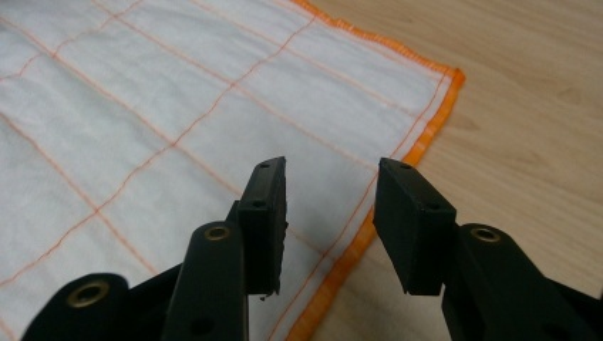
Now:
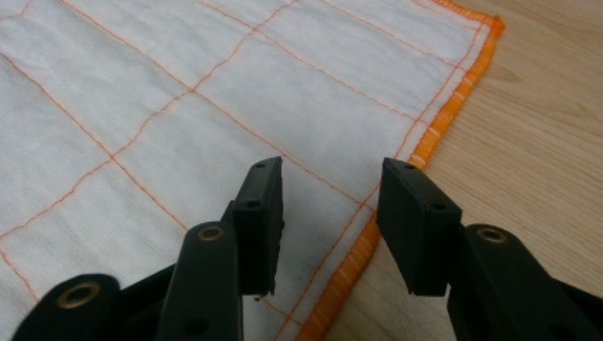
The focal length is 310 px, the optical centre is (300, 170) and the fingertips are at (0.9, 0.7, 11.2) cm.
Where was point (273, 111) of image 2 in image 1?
[246, 165]
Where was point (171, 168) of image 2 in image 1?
[150, 221]
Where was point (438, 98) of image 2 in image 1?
[401, 149]
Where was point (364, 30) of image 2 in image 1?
[334, 84]
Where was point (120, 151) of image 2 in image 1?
[104, 205]
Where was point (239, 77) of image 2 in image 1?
[217, 131]
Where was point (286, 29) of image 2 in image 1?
[262, 84]
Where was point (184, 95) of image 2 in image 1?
[165, 150]
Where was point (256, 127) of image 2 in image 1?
[230, 180]
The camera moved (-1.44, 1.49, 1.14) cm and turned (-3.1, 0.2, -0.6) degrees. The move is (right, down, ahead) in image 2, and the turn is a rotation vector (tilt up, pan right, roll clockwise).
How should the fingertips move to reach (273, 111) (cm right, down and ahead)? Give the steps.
Match in image 1: (246, 165)
Lens distortion: small
With the camera's turn undone = (246, 165) rotated by (3.1, -0.2, 0.6) degrees = (245, 148)
Shift in y = 148 - 111 = 37 px
Pixels from centre = 148 - 170 = -22 px
Depth = (focal length * move down - pixels from centre * move ahead) / shift = (310 * 1.49 - (-22) * 1.14) / 37 = (461.9 - (-25.08)) / 37 = 486.98 / 37 = 13.2 cm
Right of the camera = (x - centre x) * depth / focal length = (273 - 300) * 13.2 / 310 = -1.1 cm
Down from the camera = (y - centre y) * depth / focal length = (111 - 170) * 13.2 / 310 = -2.5 cm
From the fingertips = (right, down, depth) - fingertips = (-1.1, -2.5, 13.2) - (0.9, 0.7, 11.2) = (-2.0, -3.2, 2.0) cm
Between the fingers? no
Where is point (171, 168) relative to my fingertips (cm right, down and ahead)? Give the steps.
Match in image 1: (150, 221)
Lens distortion: small
With the camera's turn undone = (150, 221) rotated by (3.1, -0.2, 0.6) degrees = (149, 202)
Shift in y = 202 - 168 = 34 px
Pixels from centre = 202 - 170 = 32 px
Depth = (focal length * move down - pixels from centre * move ahead) / shift = (310 * 1.49 - 32 * 1.14) / 34 = (461.9 - 36.48) / 34 = 425.42 / 34 = 12.5 cm
Right of the camera = (x - centre x) * depth / focal length = (171 - 300) * 12.5 / 310 = -5.2 cm
Down from the camera = (y - centre y) * depth / focal length = (168 - 170) * 12.5 / 310 = -0.1 cm
From the fingertips = (right, down, depth) - fingertips = (-5.2, -0.1, 12.5) - (0.9, 0.7, 11.2) = (-6.1, -0.8, 1.3) cm
Between the fingers? no
